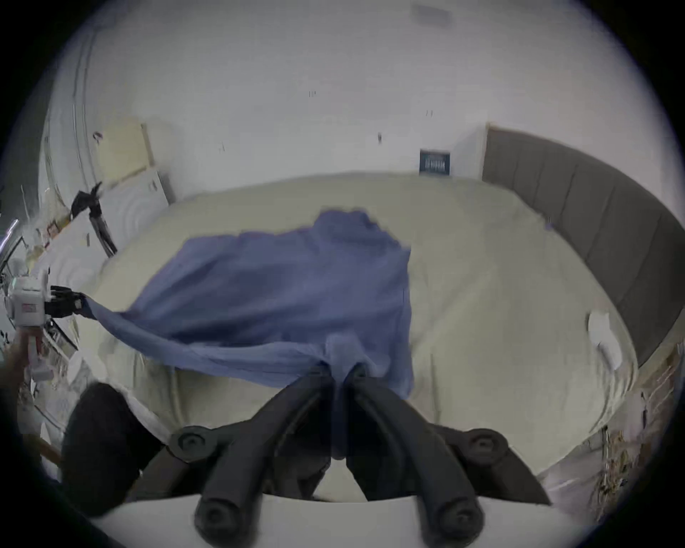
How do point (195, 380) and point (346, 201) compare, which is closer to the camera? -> point (195, 380)
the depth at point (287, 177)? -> 1.10 metres
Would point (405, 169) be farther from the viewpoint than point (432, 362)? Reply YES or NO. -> YES
